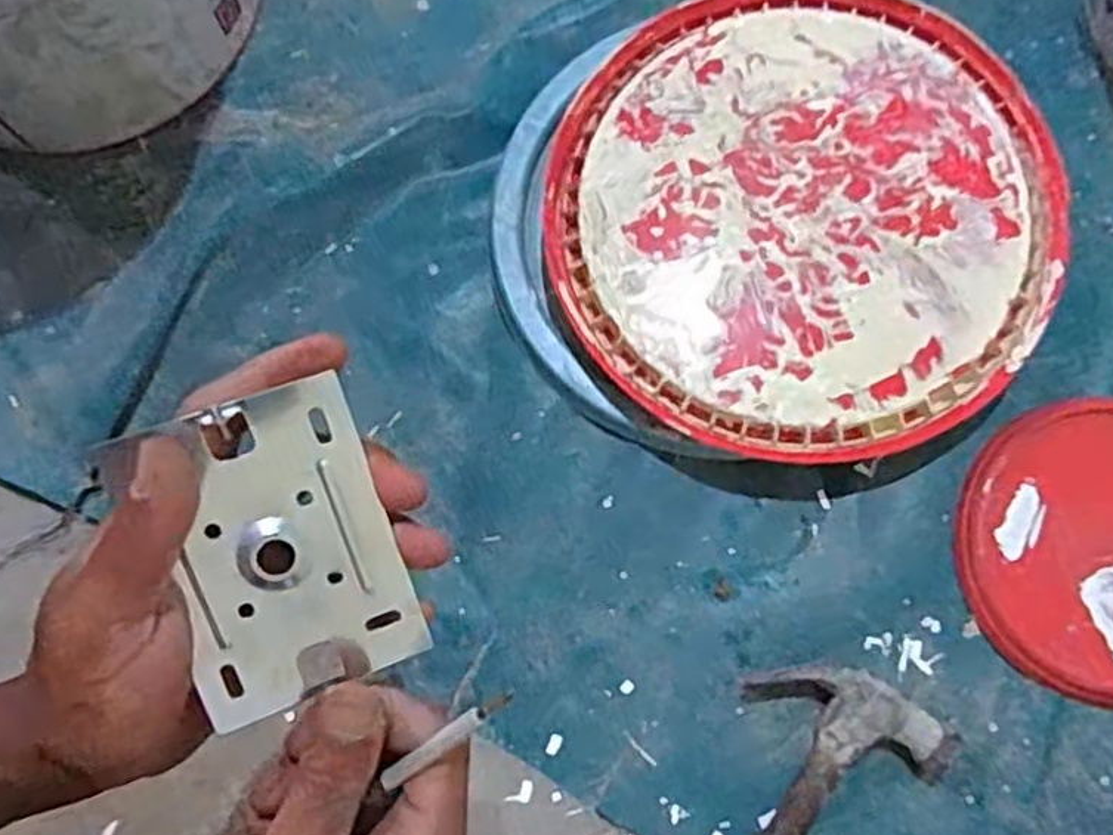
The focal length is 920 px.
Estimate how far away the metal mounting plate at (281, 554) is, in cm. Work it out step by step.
Edges: (182, 416), (293, 710)
Real size ≈ 10.7 cm
Size in the image = √((293 - 182)² + (710 - 416)²) = 314 px
Depth = focal length · real size / size in the image = 920 · 10.7 / 314 = 31.4 cm
